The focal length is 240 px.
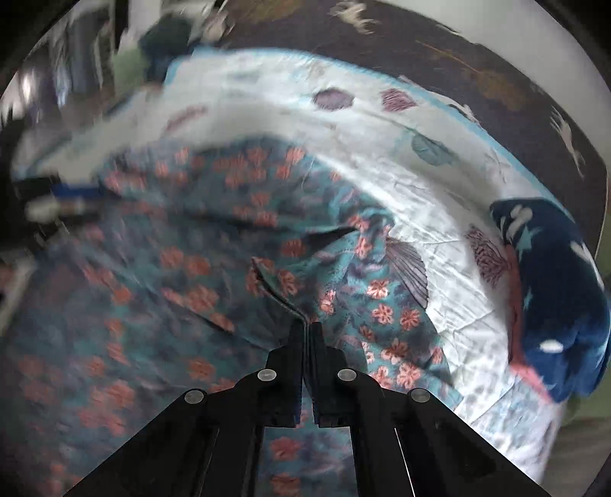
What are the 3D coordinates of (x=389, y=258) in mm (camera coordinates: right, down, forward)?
(70, -9, 194)

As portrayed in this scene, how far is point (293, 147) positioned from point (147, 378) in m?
0.247

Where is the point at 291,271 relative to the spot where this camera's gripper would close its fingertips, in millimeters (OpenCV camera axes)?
(-12, -34, 41)

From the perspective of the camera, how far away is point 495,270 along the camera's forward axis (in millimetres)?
230

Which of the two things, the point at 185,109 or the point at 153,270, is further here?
the point at 185,109

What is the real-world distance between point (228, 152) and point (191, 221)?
98 mm

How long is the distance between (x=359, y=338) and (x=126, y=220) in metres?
0.220

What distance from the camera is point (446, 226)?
9.62 inches

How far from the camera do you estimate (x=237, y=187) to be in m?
0.204

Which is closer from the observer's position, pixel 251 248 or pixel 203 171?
pixel 251 248

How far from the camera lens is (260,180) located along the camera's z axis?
0.692 feet

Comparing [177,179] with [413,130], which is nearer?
[177,179]

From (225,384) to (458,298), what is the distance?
21.2 cm

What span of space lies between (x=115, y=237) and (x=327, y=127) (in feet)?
1.076

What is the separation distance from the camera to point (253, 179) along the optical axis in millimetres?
211

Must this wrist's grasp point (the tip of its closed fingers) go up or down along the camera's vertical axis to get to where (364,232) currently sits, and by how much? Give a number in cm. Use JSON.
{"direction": "up", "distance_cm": 6.7}

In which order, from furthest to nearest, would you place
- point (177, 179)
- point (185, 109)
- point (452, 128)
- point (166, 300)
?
point (452, 128) > point (185, 109) > point (177, 179) > point (166, 300)

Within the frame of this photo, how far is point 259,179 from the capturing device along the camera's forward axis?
0.693 feet

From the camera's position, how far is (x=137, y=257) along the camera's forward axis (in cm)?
15.2

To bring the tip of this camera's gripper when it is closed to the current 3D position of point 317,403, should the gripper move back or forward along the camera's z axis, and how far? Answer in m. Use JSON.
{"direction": "back", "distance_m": 0.059}

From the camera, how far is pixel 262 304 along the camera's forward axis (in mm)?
154

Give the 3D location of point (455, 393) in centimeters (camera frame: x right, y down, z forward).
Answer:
(11.5, 9.7, 13.9)

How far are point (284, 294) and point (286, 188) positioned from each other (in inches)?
4.12

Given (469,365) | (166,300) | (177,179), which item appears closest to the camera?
(166,300)

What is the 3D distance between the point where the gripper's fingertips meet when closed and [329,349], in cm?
3.2

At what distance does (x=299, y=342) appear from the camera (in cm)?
10.4

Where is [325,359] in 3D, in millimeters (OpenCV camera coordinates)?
(8, 37, 92)
